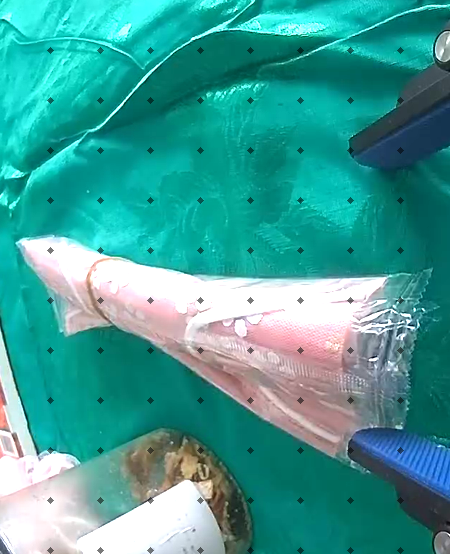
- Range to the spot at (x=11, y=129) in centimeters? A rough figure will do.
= 28
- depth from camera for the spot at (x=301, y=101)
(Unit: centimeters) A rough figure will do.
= 13
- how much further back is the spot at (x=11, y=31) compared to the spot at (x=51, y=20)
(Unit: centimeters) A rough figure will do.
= 4
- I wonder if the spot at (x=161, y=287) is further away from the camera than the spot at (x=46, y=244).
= no
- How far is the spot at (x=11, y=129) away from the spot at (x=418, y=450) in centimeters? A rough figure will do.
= 32
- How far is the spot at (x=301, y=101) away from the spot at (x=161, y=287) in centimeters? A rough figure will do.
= 8
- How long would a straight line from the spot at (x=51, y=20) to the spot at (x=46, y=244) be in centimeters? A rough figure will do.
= 15
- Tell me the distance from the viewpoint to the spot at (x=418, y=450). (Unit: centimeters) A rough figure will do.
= 9
